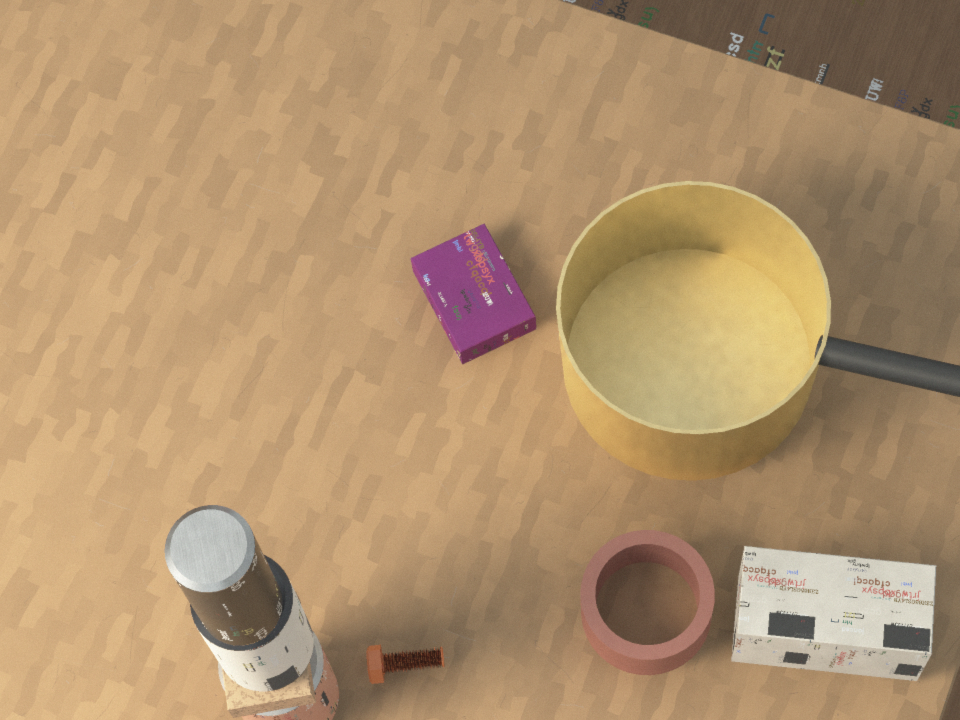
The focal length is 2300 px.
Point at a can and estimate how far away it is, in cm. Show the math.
Pixel: (224, 574)
Edge pixels: (185, 595), (263, 556)
Size in pixels = sqrt((263 - 185)^2 + (595 - 556)^2) = 87 px
Actual size ≈ 5.1 cm
Depth = focal length * actual size / size in pixels = 2300 * 5.1 / 87 = 134.8 cm
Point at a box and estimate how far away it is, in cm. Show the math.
Pixel: (473, 293)
Edge pixels: (446, 241), (501, 345)
Size in pixels = sqrt((501 - 446)^2 + (345 - 241)^2) = 118 px
Actual size ≈ 9.4 cm
Depth = focal length * actual size / size in pixels = 2300 * 9.4 / 118 = 183.2 cm
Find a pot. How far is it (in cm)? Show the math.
Pixel: (703, 331)
Edge pixels: (696, 181), (783, 439)
Size in pixels = sqrt((783 - 696)^2 + (439 - 181)^2) = 272 px
Actual size ≈ 20.4 cm
Depth = focal length * actual size / size in pixels = 2300 * 20.4 / 272 = 172.5 cm
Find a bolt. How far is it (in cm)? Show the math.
Pixel: (399, 661)
Edge pixels: (367, 665), (443, 658)
Size in pixels = sqrt((443 - 367)^2 + (665 - 658)^2) = 76 px
Actual size ≈ 5.6 cm
Depth = focal length * actual size / size in pixels = 2300 * 5.6 / 76 = 169.5 cm
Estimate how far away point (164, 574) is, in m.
1.747
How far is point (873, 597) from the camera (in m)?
1.628
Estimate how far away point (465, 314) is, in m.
1.781
